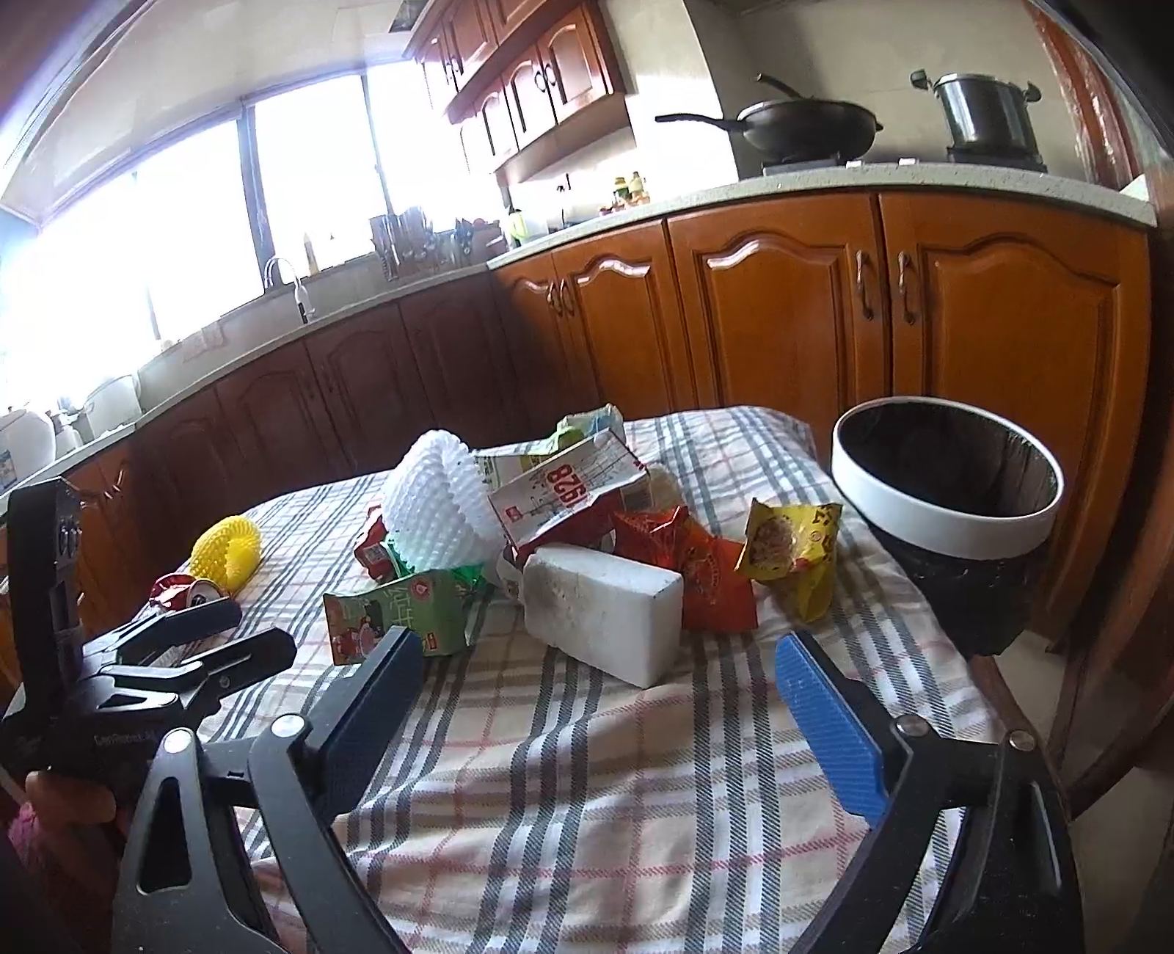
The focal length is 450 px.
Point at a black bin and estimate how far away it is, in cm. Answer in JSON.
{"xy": [952, 485], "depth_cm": 33.6}
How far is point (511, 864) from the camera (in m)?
0.134
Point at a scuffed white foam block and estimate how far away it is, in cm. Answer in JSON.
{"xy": [609, 610], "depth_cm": 19.7}
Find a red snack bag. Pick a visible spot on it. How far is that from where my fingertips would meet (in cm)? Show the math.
Where the fingertips would meet: at (599, 629), depth ≈ 12.9 cm
Red snack bag: at (719, 597), depth ≈ 22.0 cm
Ahead = object depth − fingertip depth = 22.0 − 12.9 = 9.1 cm
Right of the fingertips ≈ 6.1 cm
Down from the fingertips ≈ 1.1 cm
Straight-line distance = √(ahead² + right² + down²) = √(9.1² + 6.1² + 1.1²) = 11.0 cm
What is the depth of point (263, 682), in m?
0.245
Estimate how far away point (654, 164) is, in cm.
104.1
